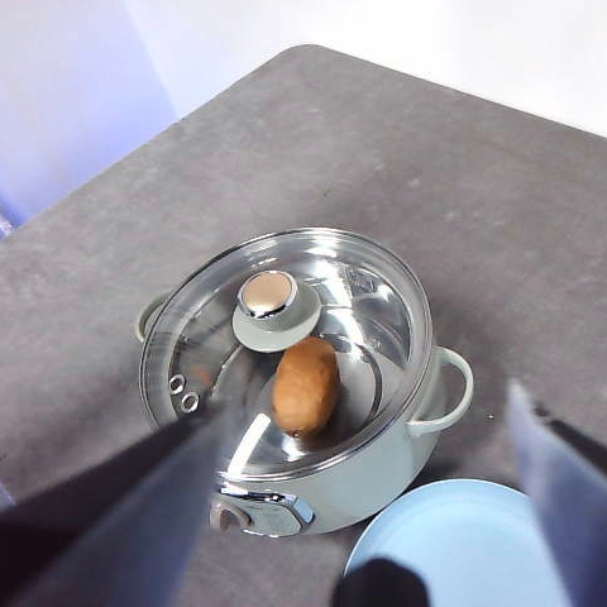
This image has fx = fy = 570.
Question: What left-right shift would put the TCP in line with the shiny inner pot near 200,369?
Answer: left 15.6 centimetres

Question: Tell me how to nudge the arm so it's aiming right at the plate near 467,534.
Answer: right 8.0 centimetres / down 27.9 centimetres

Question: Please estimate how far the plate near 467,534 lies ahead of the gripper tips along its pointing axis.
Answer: 25.7 centimetres

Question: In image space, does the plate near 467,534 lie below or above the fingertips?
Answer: below

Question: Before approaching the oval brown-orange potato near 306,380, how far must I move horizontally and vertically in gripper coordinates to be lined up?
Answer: left 5.3 centimetres / down 15.9 centimetres

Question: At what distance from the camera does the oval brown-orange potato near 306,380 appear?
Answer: 47.2 centimetres

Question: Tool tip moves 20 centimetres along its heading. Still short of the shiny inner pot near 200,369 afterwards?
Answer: yep

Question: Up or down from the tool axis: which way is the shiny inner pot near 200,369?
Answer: down

